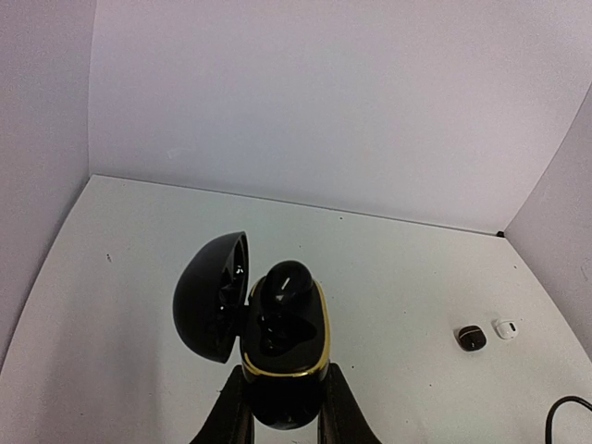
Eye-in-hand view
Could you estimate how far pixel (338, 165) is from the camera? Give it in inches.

~23.8 inches

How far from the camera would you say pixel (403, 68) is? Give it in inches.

~19.3 inches

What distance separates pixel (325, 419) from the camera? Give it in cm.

~6.5 centimeters

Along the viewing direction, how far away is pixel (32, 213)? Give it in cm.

~30.1 centimeters

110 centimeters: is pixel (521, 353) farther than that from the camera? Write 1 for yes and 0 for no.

0

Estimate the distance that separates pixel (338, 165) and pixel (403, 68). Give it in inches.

~8.8 inches

